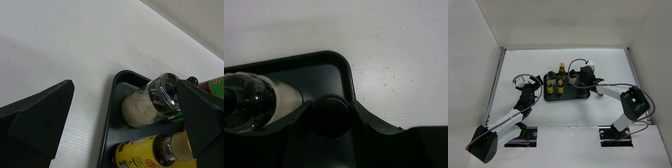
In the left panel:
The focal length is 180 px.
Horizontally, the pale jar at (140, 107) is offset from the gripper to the right.
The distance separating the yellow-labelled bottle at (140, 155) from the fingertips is 121 mm.
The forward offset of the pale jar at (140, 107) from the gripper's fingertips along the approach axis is 44 mm.
